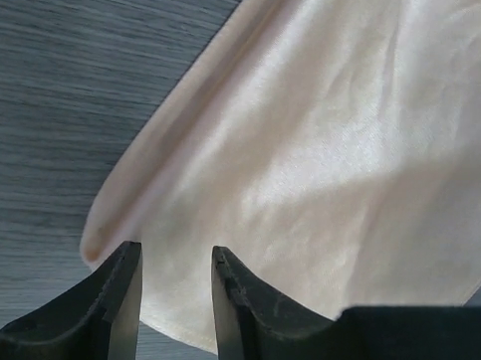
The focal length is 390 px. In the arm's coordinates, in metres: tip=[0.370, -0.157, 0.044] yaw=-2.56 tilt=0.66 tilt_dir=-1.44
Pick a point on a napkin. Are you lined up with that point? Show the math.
Napkin: at (333, 144)
Going straight down, the gripper lands at: (155, 229)
Offset right in the picture ≈ 0.092 m
Offset up in the picture ≈ 0.034 m
Picture right, in the arm's axes = (cos(yaw), sin(yaw)) = (cos(-2.56), sin(-2.56)) = (-0.836, -0.549)
Picture up, in the arm's axes = (-sin(yaw), cos(yaw)) = (0.549, -0.836)
Move = offset right * picture right + offset up * picture up = 0.092 * (-0.836, -0.549) + 0.034 * (0.549, -0.836) = (-0.058, -0.079) m
Goal = tip + move = (0.370, -0.157) + (-0.058, -0.079) = (0.312, -0.236) m
Length of the move = sqrt((-0.058)^2 + (-0.079)^2) = 0.098 m
Lined up (within 0.02 m)? 0.098 >= 0.02, so no
